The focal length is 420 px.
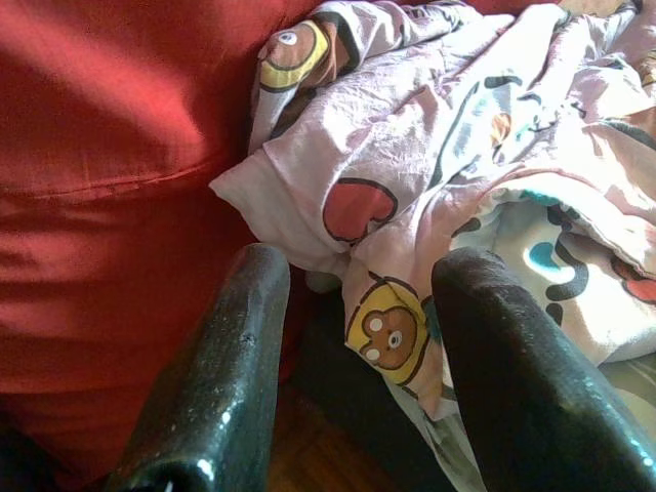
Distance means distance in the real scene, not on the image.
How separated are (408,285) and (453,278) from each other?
219mm

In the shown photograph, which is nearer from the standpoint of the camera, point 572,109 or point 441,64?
point 441,64

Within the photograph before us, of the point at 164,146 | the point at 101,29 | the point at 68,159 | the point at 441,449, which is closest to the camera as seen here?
the point at 101,29

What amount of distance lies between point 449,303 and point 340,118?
226 mm

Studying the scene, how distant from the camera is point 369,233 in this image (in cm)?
33.7

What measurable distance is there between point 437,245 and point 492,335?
228 millimetres

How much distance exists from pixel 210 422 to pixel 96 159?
9.15 inches

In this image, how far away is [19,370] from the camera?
346 mm

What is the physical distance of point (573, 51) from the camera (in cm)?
50.8

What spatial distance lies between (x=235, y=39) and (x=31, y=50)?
116 mm

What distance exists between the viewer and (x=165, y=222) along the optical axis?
13.27 inches

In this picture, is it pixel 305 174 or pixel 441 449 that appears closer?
pixel 305 174

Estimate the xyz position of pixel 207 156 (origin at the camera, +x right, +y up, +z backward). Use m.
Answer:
(-0.088, 0.065, -0.300)

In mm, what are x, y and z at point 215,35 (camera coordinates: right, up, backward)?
(-66, 122, -239)

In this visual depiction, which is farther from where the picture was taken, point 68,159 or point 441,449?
point 441,449

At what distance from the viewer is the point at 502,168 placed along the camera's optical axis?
32.3 cm

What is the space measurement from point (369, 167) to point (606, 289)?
17.8 centimetres

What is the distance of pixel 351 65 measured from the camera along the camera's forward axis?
31.4 cm

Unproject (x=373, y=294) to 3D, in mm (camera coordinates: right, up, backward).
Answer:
(33, -37, -311)

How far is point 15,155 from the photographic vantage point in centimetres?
20.6

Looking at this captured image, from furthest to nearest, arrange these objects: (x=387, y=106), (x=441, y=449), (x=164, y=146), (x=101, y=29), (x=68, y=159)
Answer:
(x=441, y=449)
(x=387, y=106)
(x=164, y=146)
(x=68, y=159)
(x=101, y=29)

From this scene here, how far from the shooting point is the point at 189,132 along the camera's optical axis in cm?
27.1

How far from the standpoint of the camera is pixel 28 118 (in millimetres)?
193
